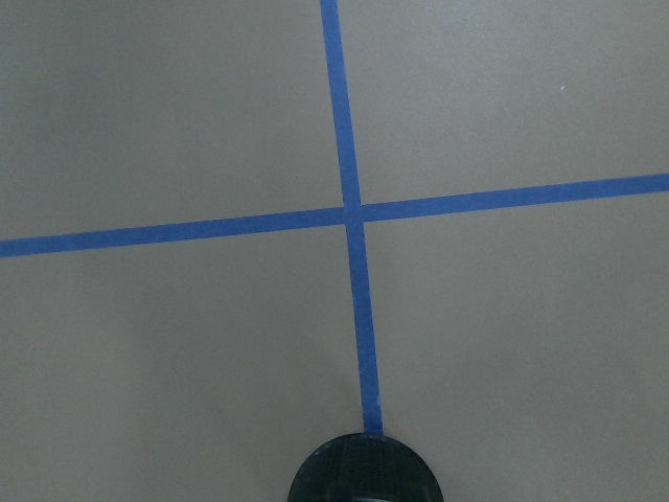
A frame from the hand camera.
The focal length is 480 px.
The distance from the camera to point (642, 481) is 247 millimeters.
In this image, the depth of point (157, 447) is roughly 263 millimeters.
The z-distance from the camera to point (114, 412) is 267 millimeters.
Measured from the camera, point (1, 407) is 271 millimeters away.
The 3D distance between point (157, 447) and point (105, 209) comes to 137 millimeters.
